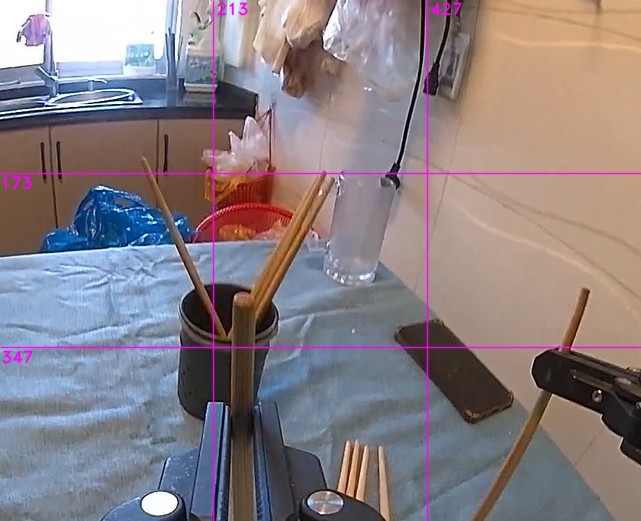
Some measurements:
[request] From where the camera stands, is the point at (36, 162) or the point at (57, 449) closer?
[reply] point at (57, 449)
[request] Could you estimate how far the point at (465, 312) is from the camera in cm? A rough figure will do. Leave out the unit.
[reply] 73
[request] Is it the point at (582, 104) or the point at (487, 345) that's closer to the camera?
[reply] point at (582, 104)
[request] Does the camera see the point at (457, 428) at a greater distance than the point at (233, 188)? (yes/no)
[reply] no
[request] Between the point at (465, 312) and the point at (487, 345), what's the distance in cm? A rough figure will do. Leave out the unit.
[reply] 7
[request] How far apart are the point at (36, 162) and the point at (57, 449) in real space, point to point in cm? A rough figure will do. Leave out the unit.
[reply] 126
